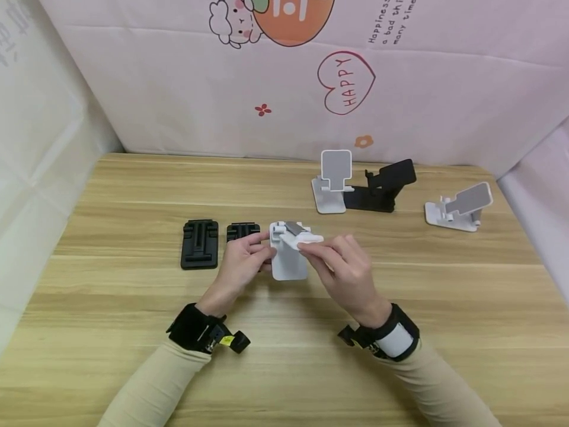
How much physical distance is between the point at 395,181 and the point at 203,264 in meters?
0.43

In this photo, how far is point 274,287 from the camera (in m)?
0.54

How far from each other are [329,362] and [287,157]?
0.52 metres

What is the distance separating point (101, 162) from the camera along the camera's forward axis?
67.2cm

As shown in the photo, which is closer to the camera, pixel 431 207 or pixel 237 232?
pixel 237 232

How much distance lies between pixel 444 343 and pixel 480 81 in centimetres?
55.1

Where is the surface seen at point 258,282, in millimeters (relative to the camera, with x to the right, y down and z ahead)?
(-51, 147, 538)

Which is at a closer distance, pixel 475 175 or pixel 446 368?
pixel 446 368

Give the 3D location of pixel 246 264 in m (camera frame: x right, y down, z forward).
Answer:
(-0.057, 0.084, 0.417)

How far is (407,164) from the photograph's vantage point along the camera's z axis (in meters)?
0.59

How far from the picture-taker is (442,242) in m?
0.63

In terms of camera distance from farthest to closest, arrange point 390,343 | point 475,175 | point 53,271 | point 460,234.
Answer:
1. point 475,175
2. point 460,234
3. point 53,271
4. point 390,343

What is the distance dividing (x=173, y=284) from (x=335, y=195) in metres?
0.41

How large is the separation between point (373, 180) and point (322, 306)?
0.32 metres

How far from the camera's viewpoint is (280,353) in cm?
47.5

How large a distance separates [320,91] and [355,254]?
387 millimetres

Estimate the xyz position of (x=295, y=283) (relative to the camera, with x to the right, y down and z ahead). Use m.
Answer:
(0.021, 0.152, 0.550)

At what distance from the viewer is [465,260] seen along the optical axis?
610 millimetres

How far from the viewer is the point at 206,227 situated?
0.57 meters

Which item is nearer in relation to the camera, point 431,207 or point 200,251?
point 200,251

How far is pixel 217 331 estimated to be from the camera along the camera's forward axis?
0.39 m

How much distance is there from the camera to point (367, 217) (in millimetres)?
656

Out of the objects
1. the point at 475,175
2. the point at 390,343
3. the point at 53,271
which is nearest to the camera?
the point at 390,343
